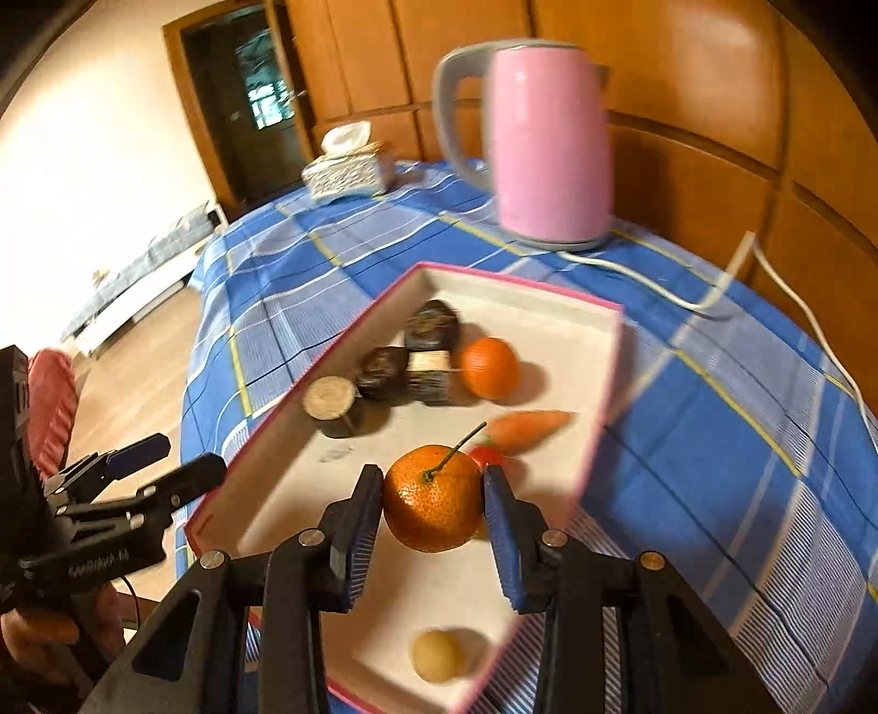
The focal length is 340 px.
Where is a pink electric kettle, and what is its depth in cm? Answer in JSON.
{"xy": [544, 122], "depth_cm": 23.3}
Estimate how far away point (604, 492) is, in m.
0.168
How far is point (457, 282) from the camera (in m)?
0.289
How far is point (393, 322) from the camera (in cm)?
27.8
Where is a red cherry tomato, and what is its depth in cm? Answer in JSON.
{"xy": [492, 455], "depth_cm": 17.0}
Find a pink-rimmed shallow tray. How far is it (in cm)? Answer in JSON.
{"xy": [279, 486], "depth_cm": 19.7}
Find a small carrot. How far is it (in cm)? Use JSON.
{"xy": [513, 432], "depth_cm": 18.1}
